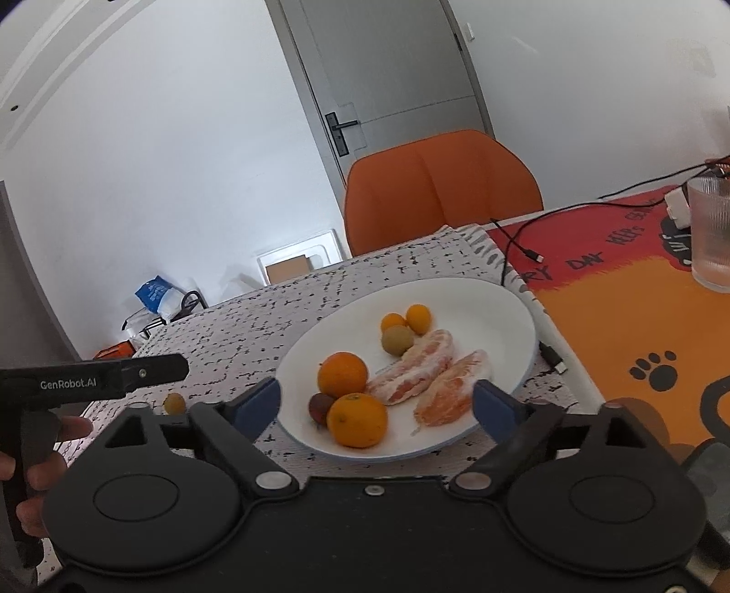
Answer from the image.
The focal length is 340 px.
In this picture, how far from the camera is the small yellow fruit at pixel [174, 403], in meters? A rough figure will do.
I'd estimate 0.31m.
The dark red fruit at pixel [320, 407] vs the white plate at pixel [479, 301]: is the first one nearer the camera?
yes
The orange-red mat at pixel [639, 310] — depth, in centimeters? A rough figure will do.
The depth is 24cm.
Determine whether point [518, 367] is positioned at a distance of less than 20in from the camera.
yes
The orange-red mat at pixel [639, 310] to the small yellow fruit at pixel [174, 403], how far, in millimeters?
Close to 475mm.
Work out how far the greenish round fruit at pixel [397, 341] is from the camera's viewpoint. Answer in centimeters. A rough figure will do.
It's roughly 29cm from the lens.
